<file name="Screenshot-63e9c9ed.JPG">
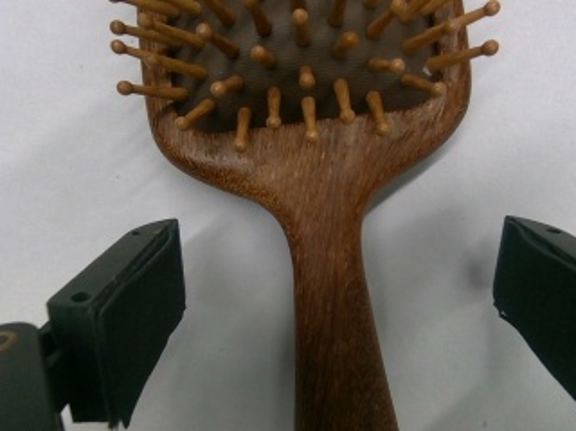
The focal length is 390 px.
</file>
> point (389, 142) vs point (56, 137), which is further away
point (56, 137)
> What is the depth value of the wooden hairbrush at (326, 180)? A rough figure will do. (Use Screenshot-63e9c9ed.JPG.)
9 centimetres
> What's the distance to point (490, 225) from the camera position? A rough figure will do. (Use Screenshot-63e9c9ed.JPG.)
11 centimetres
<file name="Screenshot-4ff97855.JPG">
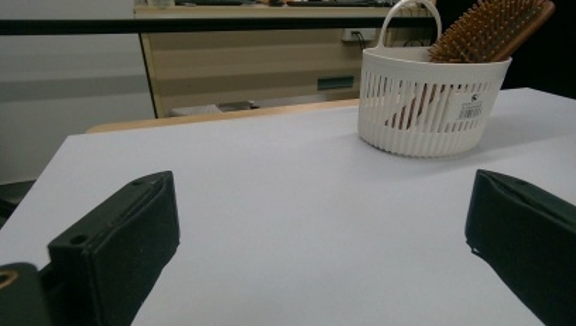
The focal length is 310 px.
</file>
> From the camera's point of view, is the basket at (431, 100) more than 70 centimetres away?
no
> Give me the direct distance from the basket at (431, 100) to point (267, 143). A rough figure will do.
18 centimetres
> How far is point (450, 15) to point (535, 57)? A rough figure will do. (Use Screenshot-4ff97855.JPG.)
38 centimetres
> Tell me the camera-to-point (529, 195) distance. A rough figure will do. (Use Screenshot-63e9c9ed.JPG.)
10 centimetres
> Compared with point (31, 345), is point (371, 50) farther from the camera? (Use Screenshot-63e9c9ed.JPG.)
yes
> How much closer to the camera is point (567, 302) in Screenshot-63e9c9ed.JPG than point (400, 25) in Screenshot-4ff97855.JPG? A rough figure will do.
125 centimetres
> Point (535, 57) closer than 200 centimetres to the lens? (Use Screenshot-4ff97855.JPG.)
yes
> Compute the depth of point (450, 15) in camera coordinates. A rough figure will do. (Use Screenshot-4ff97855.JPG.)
115 centimetres
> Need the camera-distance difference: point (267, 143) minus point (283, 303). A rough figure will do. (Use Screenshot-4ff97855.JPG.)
20 centimetres
